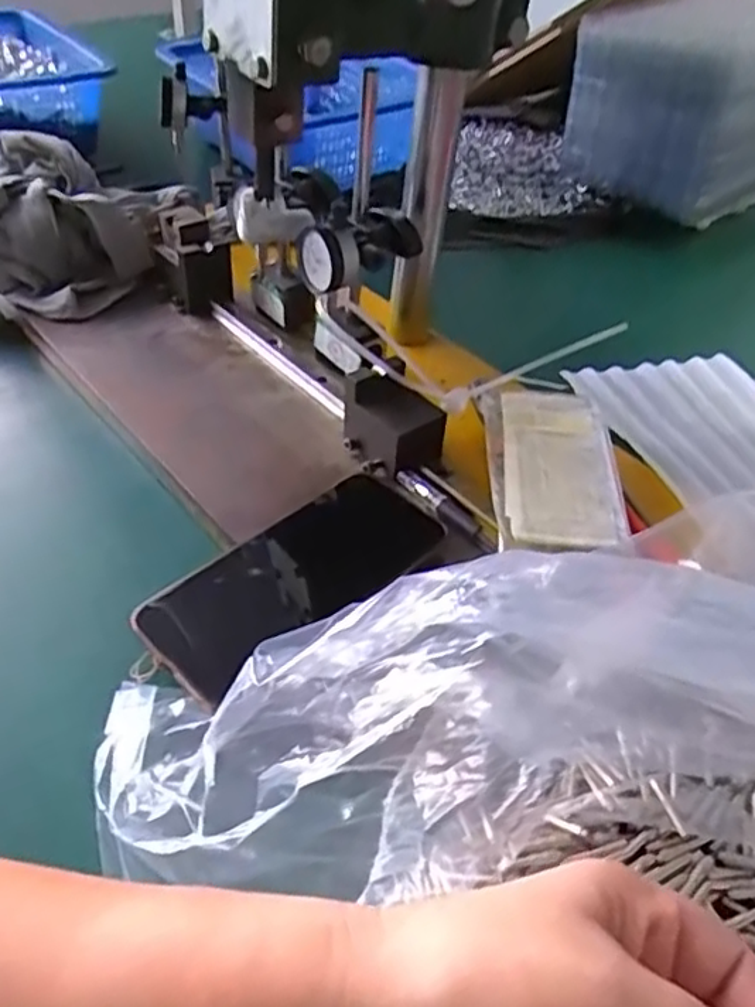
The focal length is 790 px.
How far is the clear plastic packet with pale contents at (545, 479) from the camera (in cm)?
45.7
